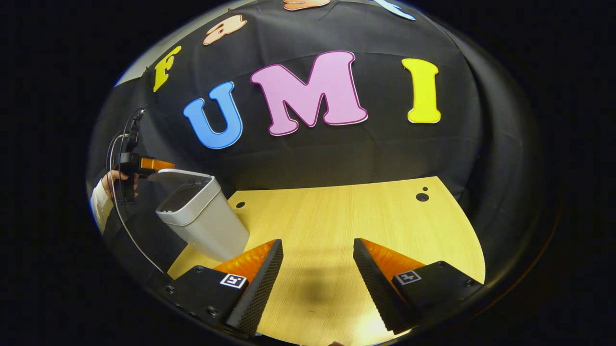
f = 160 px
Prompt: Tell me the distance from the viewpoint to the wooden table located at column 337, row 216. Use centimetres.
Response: around 53.0 centimetres

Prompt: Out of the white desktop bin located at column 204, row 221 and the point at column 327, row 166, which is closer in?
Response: the white desktop bin located at column 204, row 221

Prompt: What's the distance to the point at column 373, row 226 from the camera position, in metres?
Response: around 0.450 metres

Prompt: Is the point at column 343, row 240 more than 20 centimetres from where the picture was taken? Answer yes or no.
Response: yes

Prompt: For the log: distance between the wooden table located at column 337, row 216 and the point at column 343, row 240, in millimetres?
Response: around 117 millimetres

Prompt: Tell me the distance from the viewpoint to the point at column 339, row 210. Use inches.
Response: around 21.7 inches

